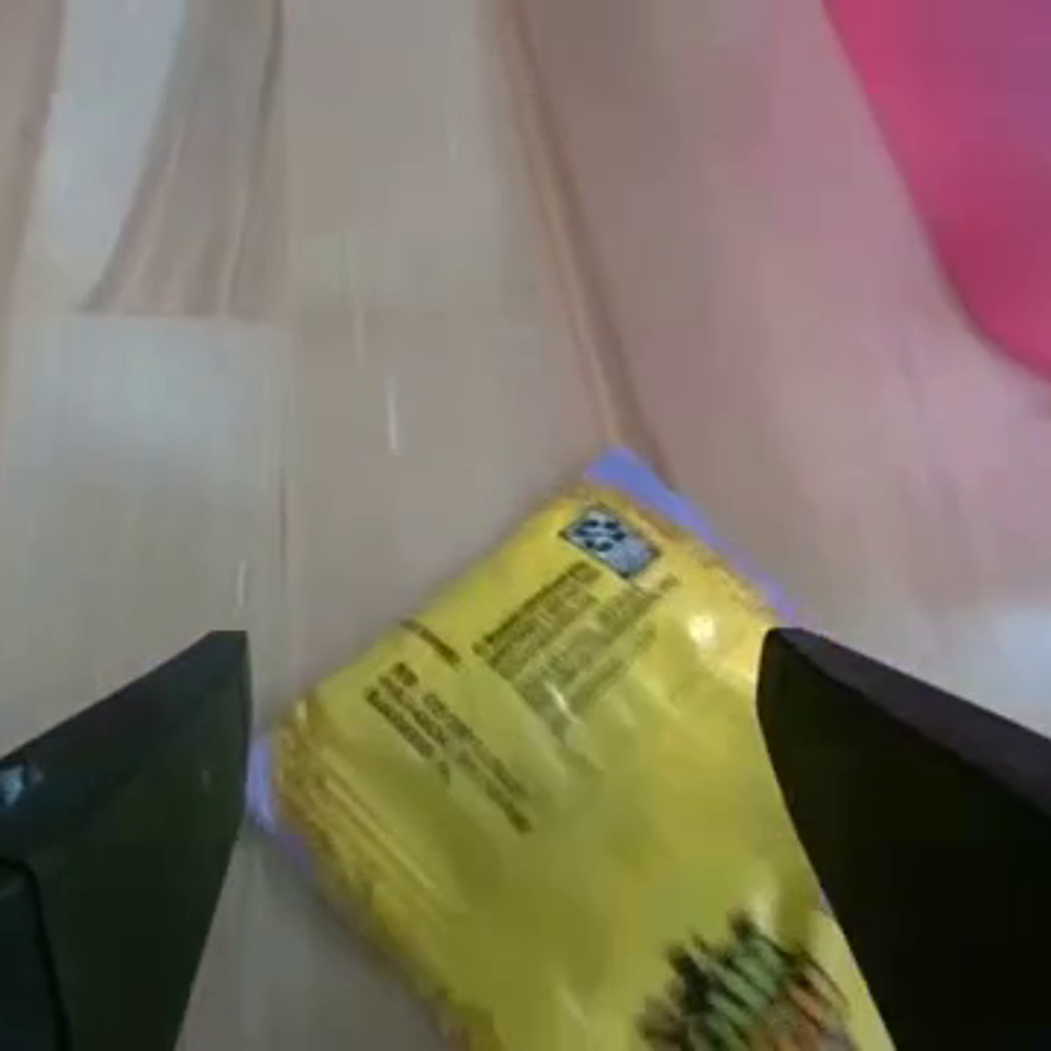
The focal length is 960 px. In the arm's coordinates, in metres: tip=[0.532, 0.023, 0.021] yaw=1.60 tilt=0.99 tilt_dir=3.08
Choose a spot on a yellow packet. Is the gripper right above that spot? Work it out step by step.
Yellow packet: pixel (535, 728)
Where the gripper would land: (510, 733)
Error right in the picture ≈ 0.004 m
Error up in the picture ≈ 0.001 m
Picture right, in the arm's axes = (cos(yaw), sin(yaw)) = (cos(1.60), sin(1.60)) = (-0.029, 1.000)
Picture up, in the arm's axes = (-sin(yaw), cos(yaw)) = (-1.000, -0.029)
Move = error right × picture right + error up × picture up = 0.004 × (-0.029, 1.000) + 0.001 × (-1.000, -0.029) = (-0.001, 0.004) m
Goal = tip + move = (0.532, 0.023) + (-0.001, 0.004) = (0.531, 0.027) m
Length of the move = √((-0.001)² + 0.004²) = 0.004 m
Lined up (within 0.02 m)? 0.004 < 0.02, so yes
